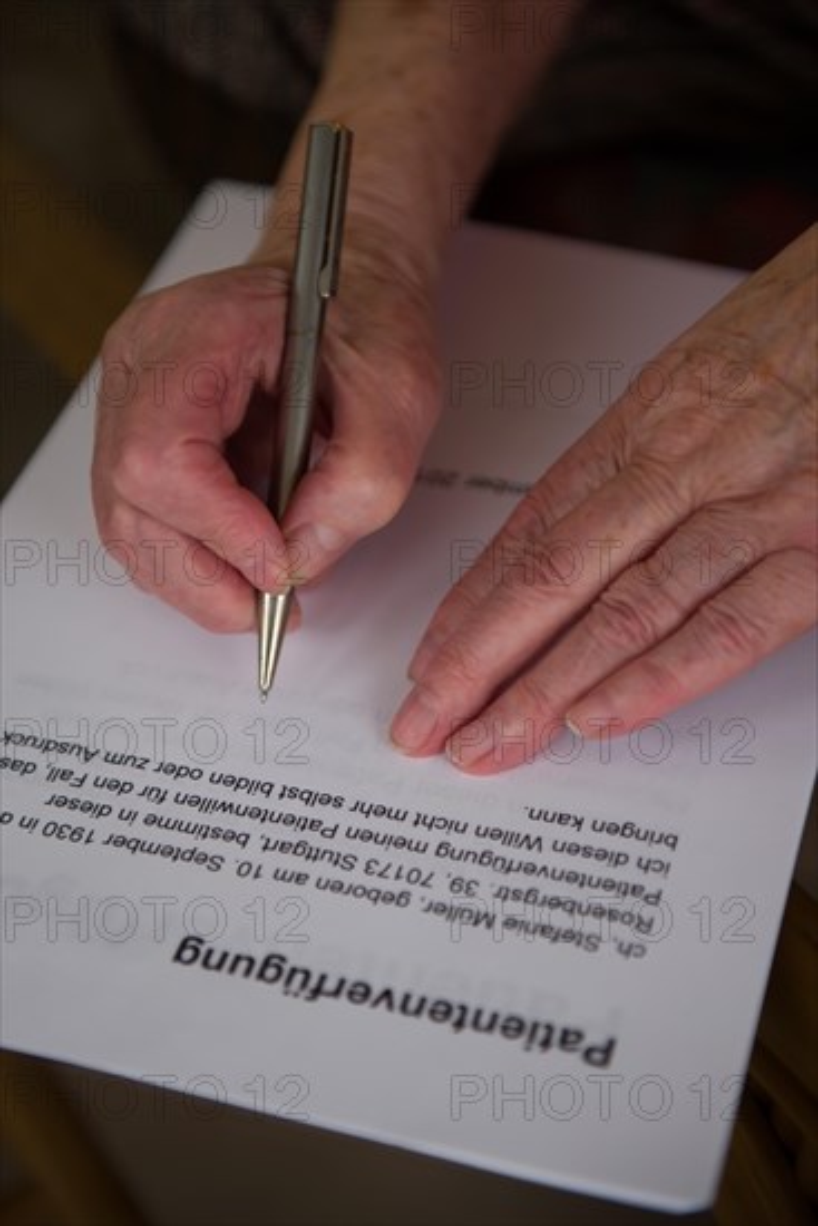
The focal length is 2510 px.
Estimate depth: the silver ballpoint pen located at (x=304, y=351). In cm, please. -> It's 57.3 cm away.
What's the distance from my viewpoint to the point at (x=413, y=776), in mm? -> That's 548 mm.
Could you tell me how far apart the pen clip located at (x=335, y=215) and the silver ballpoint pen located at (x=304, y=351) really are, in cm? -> Somewhere around 3.2 cm.
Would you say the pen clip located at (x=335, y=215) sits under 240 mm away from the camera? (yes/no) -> no
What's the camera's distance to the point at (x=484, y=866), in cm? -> It's 52.9 cm away.
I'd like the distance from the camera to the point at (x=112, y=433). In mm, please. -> The camera is 579 mm from the point at (x=112, y=433).
